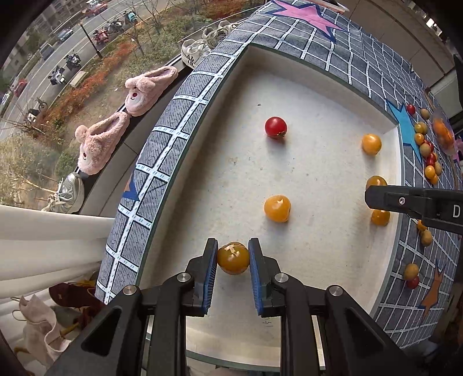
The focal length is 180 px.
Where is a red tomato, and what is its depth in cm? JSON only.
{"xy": [275, 127], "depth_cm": 14.2}
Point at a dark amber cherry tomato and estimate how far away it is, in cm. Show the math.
Location: (233, 258)
Endpoints: (233, 241), (233, 275)
Size in pixels = 275 - 241 = 34 px
Actual size ≈ 2.3 cm
Depth = focal length × actual size / size in pixels = 180 × 2.3 / 34 = 12.2 cm
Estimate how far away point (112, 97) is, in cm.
115.5
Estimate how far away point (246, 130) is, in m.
0.158
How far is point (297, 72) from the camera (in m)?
0.158
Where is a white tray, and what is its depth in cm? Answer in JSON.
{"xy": [318, 260], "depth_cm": 14.3}
